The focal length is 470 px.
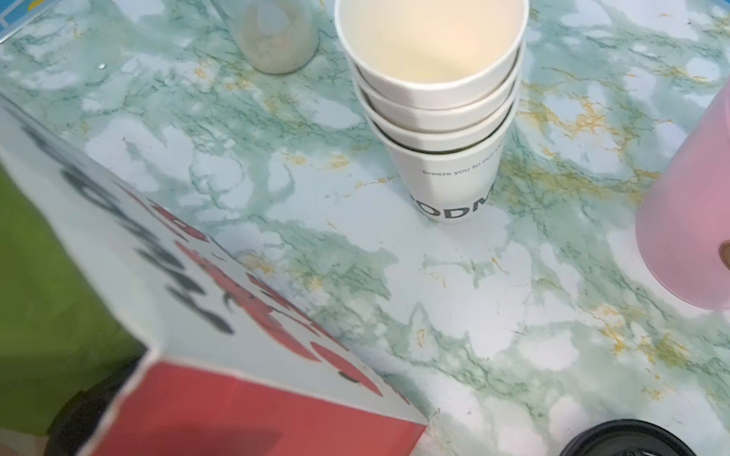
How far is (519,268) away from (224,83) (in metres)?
0.29

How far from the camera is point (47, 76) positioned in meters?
0.48

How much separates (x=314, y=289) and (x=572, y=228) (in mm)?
191

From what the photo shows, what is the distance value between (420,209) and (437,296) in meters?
0.06

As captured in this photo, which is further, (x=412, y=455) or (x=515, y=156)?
(x=515, y=156)

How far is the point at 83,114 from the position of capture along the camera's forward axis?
0.46m

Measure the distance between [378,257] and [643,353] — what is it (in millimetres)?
195

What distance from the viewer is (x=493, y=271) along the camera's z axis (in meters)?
0.33

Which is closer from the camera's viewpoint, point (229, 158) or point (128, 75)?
point (229, 158)

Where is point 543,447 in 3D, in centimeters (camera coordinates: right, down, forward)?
(11.3, 13.0, 27.7)

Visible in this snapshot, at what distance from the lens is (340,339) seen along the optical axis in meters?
0.33

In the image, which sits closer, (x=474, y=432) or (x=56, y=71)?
(x=474, y=432)

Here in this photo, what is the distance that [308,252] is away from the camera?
14.32 inches

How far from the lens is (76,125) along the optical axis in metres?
0.45

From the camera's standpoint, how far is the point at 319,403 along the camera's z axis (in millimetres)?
123

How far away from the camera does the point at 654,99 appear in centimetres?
34.5

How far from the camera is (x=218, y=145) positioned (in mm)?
417

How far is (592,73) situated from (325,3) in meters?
0.25

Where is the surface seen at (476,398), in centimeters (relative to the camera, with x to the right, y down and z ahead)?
(7.4, 10.5, 29.8)

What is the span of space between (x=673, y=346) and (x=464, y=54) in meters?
0.23

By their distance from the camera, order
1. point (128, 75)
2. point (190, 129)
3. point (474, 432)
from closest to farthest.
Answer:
point (474, 432)
point (190, 129)
point (128, 75)

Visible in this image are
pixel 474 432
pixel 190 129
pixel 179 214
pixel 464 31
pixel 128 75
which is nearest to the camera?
pixel 464 31

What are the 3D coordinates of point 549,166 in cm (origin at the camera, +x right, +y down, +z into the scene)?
(14.5, -4.5, 34.4)
